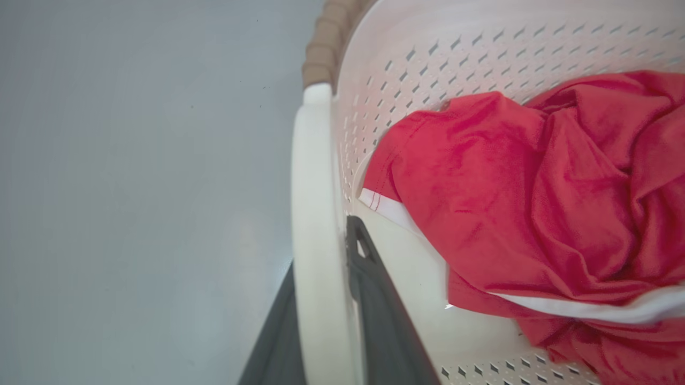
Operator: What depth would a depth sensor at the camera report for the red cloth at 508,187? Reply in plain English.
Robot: The picture puts the red cloth at 508,187 at a depth of 16.5 centimetres.
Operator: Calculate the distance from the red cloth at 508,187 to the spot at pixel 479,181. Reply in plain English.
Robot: The distance of the red cloth at 508,187 from the spot at pixel 479,181 is about 1.9 centimetres.
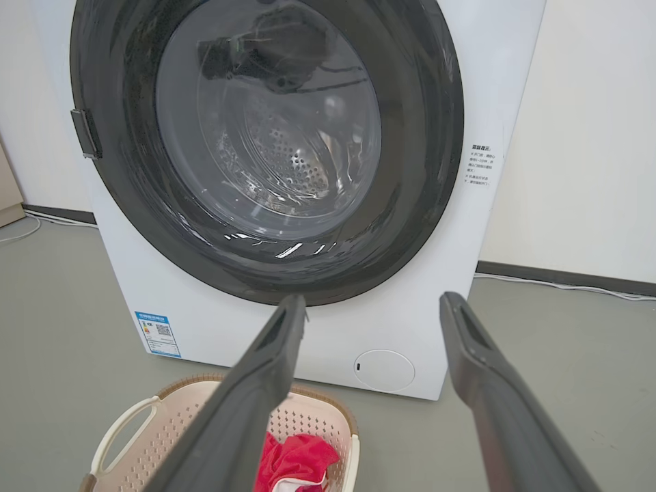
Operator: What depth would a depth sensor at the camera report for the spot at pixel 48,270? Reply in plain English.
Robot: The picture puts the spot at pixel 48,270 at a depth of 119.0 centimetres.
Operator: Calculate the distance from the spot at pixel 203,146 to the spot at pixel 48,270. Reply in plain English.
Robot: The distance of the spot at pixel 203,146 from the spot at pixel 48,270 is about 99.9 centimetres.
